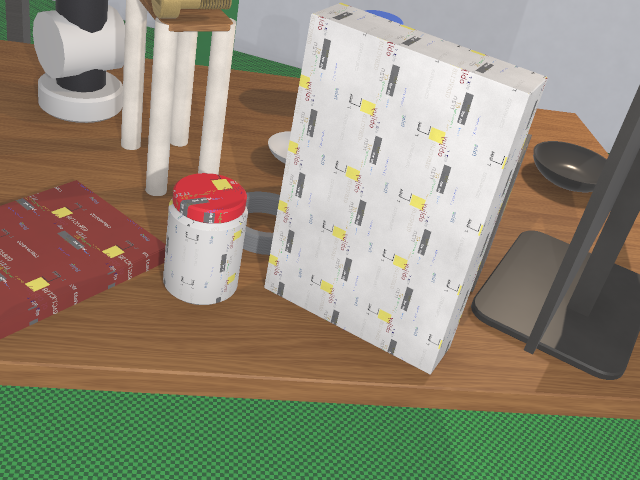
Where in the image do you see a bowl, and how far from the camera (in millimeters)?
(569,165), 1173 millimeters

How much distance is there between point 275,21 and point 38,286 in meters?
2.82

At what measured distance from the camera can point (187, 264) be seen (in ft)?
2.43

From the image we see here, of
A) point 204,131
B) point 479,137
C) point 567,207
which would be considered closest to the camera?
point 479,137

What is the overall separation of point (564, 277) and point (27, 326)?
0.47 m

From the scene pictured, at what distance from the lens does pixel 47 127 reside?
100.7cm

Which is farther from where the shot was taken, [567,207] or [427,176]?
[567,207]

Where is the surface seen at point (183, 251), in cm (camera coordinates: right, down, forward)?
(-12.9, 1.1, 73.4)

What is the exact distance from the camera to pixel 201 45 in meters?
3.08

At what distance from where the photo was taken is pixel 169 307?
0.76m

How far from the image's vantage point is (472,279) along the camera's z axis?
0.73m

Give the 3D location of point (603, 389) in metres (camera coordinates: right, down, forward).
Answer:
(0.284, 0.150, 0.776)

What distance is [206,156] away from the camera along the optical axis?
0.92 m

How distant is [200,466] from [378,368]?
98.1 cm

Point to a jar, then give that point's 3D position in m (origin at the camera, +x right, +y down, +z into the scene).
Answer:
(205,238), at (-0.106, -0.001, 0.721)

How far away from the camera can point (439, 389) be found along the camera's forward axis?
73.8 centimetres

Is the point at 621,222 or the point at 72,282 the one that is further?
the point at 621,222

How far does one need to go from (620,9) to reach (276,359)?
2739 mm

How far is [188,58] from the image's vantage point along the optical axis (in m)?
0.96
